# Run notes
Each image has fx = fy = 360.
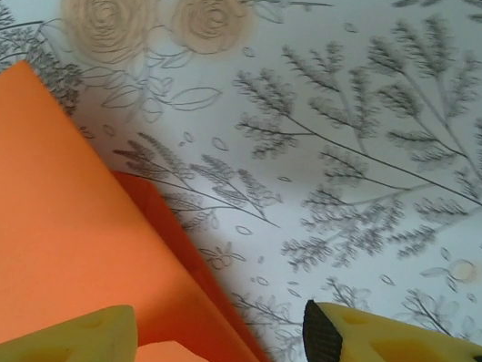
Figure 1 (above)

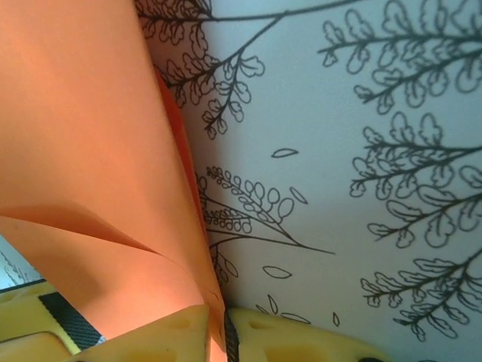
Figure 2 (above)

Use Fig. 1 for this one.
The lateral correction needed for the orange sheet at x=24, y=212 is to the left.
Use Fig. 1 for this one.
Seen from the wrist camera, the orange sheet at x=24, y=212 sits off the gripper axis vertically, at 9 mm up.
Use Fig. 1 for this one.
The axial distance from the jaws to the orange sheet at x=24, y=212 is 42 mm.
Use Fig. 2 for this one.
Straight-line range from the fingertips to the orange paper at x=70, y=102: 67 mm.
